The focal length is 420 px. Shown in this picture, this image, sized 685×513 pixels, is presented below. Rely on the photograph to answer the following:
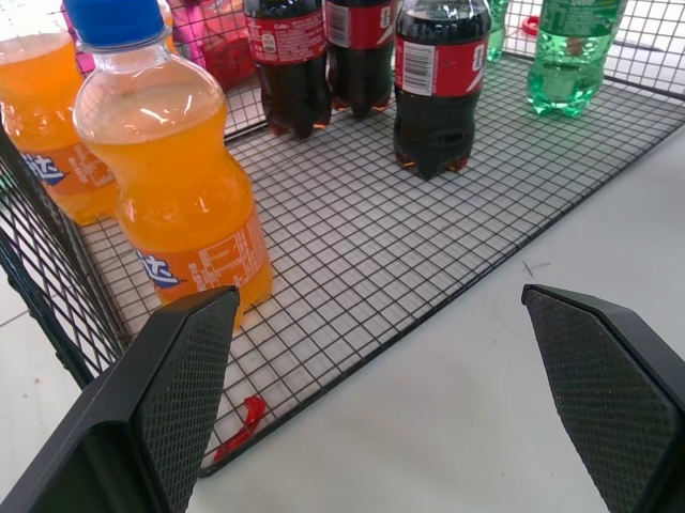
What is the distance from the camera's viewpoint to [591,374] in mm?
77

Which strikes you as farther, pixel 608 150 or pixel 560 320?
pixel 608 150

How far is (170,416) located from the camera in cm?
6.7

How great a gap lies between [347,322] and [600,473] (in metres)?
0.166

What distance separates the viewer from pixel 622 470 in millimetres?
68

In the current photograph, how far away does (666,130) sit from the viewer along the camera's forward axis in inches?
13.82

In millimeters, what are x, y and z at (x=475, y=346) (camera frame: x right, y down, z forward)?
(69, 45, 216)

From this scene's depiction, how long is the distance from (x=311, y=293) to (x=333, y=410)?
0.076 metres

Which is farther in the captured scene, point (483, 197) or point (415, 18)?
point (483, 197)

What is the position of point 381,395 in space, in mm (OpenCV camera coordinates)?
(19, 66, 202)

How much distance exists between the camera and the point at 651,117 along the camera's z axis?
0.369m

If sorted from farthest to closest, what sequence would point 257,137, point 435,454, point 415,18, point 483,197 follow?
1. point 257,137
2. point 483,197
3. point 415,18
4. point 435,454

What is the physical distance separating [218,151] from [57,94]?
14.8 centimetres

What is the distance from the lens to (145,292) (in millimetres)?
256

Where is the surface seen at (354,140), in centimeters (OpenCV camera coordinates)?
(1.2, -10.5, 37.4)

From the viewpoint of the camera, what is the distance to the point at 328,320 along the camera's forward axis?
0.237 meters

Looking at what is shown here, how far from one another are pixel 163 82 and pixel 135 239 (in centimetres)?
7.1

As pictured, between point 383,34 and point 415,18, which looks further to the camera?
point 383,34

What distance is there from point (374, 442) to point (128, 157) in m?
0.154

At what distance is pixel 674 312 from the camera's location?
22.1 centimetres

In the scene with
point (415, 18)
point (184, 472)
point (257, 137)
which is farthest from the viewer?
point (257, 137)

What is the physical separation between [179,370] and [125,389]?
1.0cm

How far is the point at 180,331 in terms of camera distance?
7.3 centimetres
